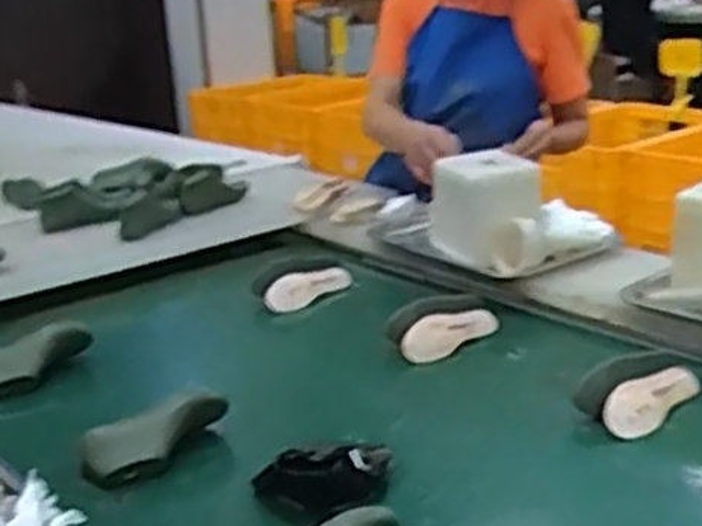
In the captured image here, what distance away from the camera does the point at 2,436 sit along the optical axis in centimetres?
143.9

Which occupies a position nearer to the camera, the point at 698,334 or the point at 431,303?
the point at 698,334

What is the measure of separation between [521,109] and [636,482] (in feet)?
4.902

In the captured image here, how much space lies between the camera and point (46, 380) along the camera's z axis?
60.47 inches

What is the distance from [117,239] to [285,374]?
48.2 cm

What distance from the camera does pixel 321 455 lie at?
114.9 cm

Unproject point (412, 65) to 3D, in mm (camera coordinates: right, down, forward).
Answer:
(137, -442, 2291)

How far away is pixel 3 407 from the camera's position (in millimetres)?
1443

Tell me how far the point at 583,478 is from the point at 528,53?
4.355 feet

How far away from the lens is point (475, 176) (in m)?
1.822

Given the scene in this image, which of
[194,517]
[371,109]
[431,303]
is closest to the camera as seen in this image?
[194,517]

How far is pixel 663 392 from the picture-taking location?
51.00 inches

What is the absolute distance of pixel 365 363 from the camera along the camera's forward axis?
153.8 cm

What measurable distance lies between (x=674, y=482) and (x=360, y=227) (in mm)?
1072

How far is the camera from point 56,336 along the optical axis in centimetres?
155.6

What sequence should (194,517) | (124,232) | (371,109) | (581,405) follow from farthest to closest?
1. (371,109)
2. (124,232)
3. (581,405)
4. (194,517)

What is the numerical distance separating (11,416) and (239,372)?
0.491 metres

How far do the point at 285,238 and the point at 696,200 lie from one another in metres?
0.924

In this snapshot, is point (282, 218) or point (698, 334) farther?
point (282, 218)

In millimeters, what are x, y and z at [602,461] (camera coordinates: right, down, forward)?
(301, 238, 1205)

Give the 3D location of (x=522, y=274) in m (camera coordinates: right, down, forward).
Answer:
(0.286, 0.019, 1.688)

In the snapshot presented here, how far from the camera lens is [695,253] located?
150.0 cm
